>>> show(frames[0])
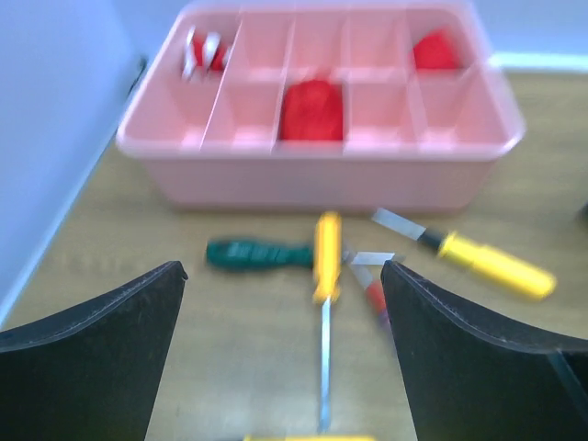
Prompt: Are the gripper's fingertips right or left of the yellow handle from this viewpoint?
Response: left

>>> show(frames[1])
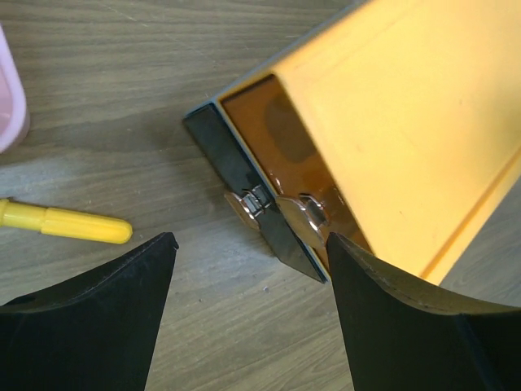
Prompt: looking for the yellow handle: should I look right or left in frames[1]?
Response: left

